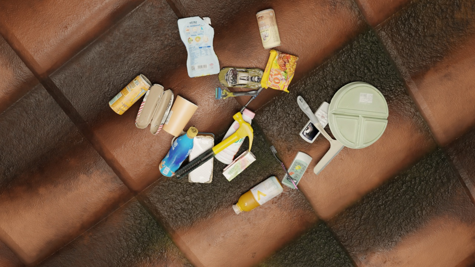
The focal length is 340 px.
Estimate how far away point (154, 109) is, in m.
1.089
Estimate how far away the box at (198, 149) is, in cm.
117.5
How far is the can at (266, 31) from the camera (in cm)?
109.4
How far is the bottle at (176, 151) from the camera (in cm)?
112.3
